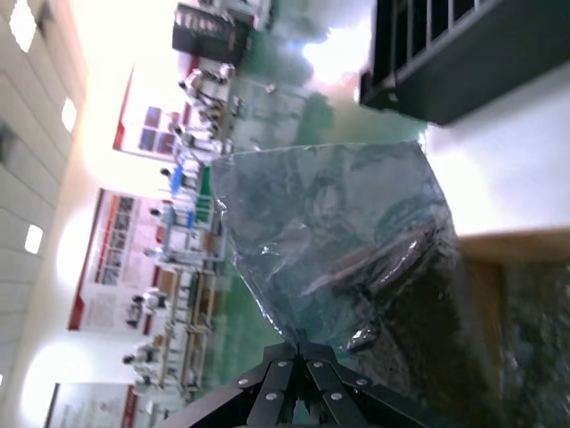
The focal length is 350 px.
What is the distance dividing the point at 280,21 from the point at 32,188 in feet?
15.785

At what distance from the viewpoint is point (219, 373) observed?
5160mm

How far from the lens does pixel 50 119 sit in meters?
5.856

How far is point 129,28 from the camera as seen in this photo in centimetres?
730.8

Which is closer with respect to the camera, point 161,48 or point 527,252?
point 527,252

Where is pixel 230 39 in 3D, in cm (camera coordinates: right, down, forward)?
(-104.8, -345.1, 695.6)

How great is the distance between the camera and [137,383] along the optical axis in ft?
20.397

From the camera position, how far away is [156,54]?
24.247ft

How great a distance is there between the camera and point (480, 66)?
42.8 centimetres

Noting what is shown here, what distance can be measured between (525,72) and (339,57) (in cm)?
278.0

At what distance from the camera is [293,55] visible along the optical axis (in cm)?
431.9

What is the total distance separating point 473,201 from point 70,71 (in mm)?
7510

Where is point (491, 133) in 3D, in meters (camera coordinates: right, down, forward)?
(0.300, -0.114, 0.498)

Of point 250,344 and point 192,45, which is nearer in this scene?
point 250,344

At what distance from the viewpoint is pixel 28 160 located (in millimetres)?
5398

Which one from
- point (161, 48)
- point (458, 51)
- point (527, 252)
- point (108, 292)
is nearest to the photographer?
point (527, 252)

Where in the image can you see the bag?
(329, 223)

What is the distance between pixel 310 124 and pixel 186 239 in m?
4.231
